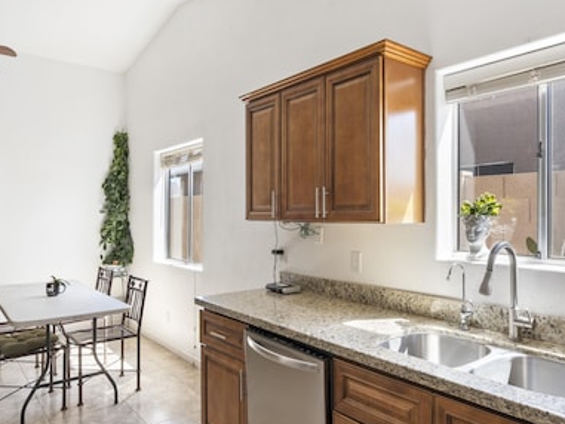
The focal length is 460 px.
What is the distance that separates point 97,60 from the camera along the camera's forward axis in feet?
18.7

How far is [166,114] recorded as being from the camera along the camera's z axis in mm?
4984

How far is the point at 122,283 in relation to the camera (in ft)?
19.5

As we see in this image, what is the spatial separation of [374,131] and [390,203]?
0.36 m

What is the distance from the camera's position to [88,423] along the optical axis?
10.9 feet

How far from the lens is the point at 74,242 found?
18.9 ft

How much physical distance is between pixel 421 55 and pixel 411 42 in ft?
0.62

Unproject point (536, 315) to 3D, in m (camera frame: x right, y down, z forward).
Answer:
(1.06, 0.43, 1.86)

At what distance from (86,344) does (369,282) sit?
2.47 meters

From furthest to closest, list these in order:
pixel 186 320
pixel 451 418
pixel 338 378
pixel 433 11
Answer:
pixel 186 320 > pixel 433 11 > pixel 338 378 > pixel 451 418

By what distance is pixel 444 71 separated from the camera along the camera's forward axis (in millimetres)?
2271

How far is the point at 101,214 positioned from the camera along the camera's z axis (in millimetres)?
5954

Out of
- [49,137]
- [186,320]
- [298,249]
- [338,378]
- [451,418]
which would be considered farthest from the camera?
[49,137]

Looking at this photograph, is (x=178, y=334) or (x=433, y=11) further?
(x=178, y=334)

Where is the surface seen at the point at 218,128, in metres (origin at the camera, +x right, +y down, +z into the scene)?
(-0.55, -0.74, 4.02)

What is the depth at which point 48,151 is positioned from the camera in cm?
560

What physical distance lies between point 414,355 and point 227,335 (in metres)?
1.06

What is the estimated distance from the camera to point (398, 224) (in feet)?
7.90

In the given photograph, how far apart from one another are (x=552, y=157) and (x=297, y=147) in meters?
1.30

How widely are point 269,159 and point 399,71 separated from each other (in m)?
1.02

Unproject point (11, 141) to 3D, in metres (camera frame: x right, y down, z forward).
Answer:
(-3.11, -0.81, 5.37)

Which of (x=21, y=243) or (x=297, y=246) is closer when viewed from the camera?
(x=297, y=246)

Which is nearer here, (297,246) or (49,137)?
(297,246)
